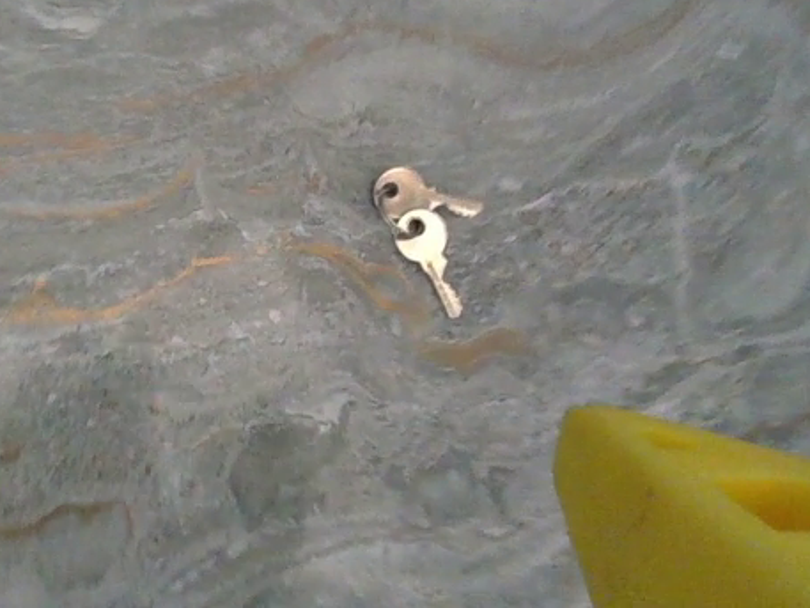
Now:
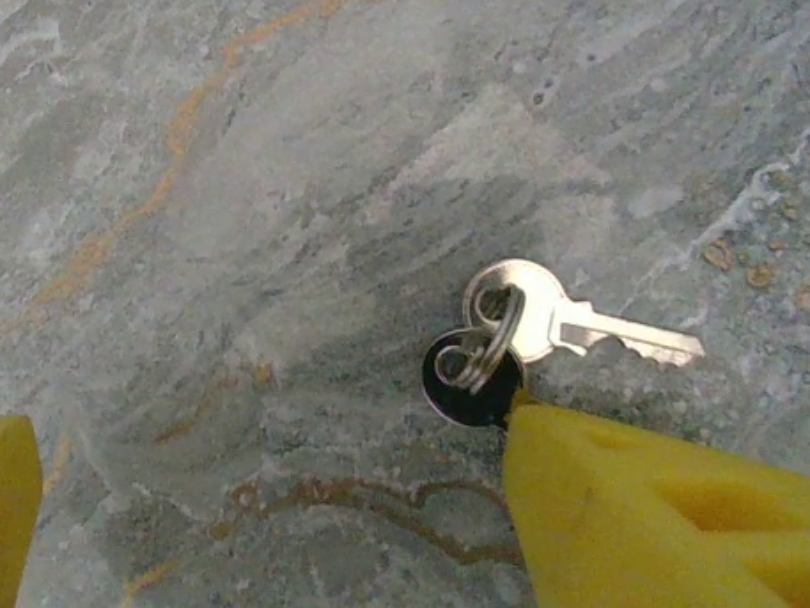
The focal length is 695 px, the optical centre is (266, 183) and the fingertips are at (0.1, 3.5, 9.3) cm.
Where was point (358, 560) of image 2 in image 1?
[329, 290]
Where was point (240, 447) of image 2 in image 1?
[286, 213]
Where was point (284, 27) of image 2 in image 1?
[383, 31]
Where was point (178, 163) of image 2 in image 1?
[306, 63]
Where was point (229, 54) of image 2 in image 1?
[351, 28]
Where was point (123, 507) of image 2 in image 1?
[207, 219]
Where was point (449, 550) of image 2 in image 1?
[375, 300]
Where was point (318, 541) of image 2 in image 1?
[311, 274]
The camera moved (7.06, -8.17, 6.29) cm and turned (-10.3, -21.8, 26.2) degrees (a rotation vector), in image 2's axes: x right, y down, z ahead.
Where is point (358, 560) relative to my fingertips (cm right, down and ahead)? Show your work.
Match in image 1: (329, 290)
Lens distortion: small
Without the rotation = (329, 290) rotated by (10.3, 21.8, -26.2) degrees = (627, 64)
Shift in y = 64 - 560 = -496 px
Pixels from centre = 64 - 183 = -119 px
Depth = (focal length * move down - pixels from centre * move ahead) / shift = (695 * (-8.17) - (-119) * 6.29) / (-496) = (-5678.15 - (-748.51)) / (-496) = -4929.64 / (-496) = 9.9 cm
Right of the camera = (x - centre x) * depth / focal length = (358 - 266) * 9.9 / 695 = 1.3 cm
Down from the camera = (y - centre y) * depth / focal length = (560 - 183) * 9.9 / 695 = 5.4 cm
Offset = (right, down, depth) - fingertips = (1.3, 5.4, 9.9) - (0.1, 3.5, 9.3) = (1.2, 1.9, 0.6) cm
Would the fingertips close on that exact spot? no
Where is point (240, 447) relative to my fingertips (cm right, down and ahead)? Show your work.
Match in image 1: (286, 213)
Lens distortion: small
Without the rotation = (286, 213) rotated by (10.3, 21.8, -26.2) degrees = (542, 10)
Shift in y = 10 - 447 = -437 px
Pixels from centre = 10 - 183 = -173 px
Depth = (focal length * move down - pixels from centre * move ahead) / shift = (695 * (-8.17) - (-173) * 6.29) / (-437) = (-5678.15 - (-1088.17)) / (-437) = -4589.98 / (-437) = 10.5 cm
Right of the camera = (x - centre x) * depth / focal length = (240 - 266) * 10.5 / 695 = -0.4 cm
Down from the camera = (y - centre y) * depth / focal length = (447 - 183) * 10.5 / 695 = 4.0 cm
Offset = (right, down, depth) - fingertips = (-0.4, 4.0, 10.5) - (0.1, 3.5, 9.3) = (-0.5, 0.5, 1.2) cm
Would the fingertips close on that exact spot? maybe
